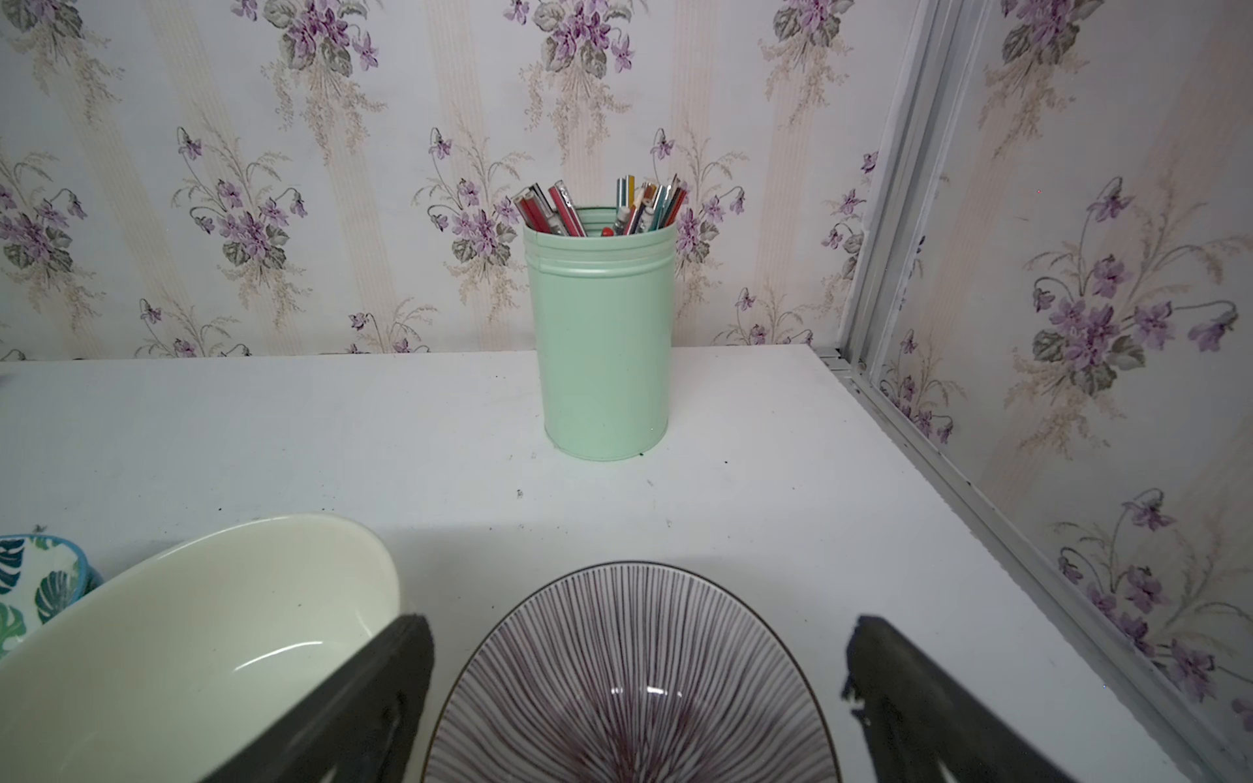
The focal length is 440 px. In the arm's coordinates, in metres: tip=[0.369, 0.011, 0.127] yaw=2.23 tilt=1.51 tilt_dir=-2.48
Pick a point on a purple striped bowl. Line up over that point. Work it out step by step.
Purple striped bowl: at (630, 712)
Spot straight below the gripper: below the picture
Error right in the picture ~ -0.001 m
Error up in the picture ~ 0.030 m
Picture right, in the arm's axes = (cos(yaw), sin(yaw)) = (cos(2.23), sin(2.23)) = (-0.612, 0.790)
Picture up, in the arm's axes = (-sin(yaw), cos(yaw)) = (-0.790, -0.612)
Move = error right * picture right + error up * picture up = -0.001 * (-0.612, 0.790) + 0.030 * (-0.790, -0.612) = (-0.023, -0.019) m
New position = tip + move = (0.369, 0.011) + (-0.023, -0.019) = (0.346, -0.008) m
Length of the move = sqrt((-0.023)**2 + (-0.019)**2) = 0.030 m
Lined up before moving (within 0.02 m)? 0.030 >= 0.02, so no
